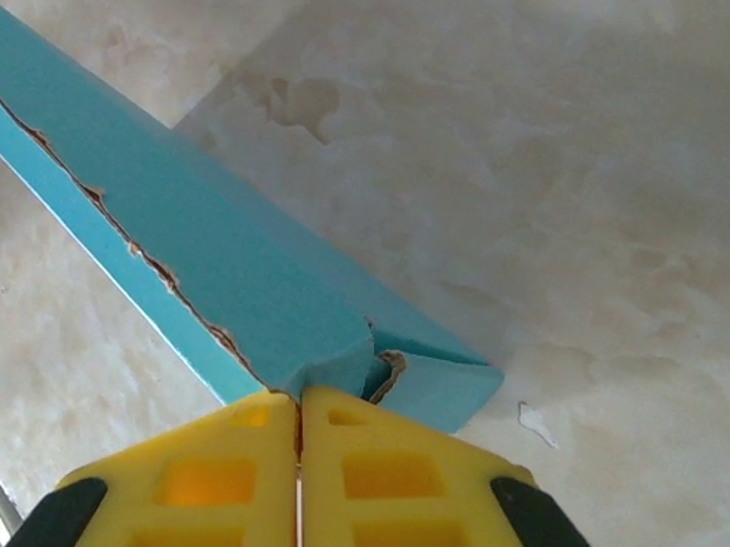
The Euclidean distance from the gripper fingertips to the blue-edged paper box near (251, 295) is 1.1in.
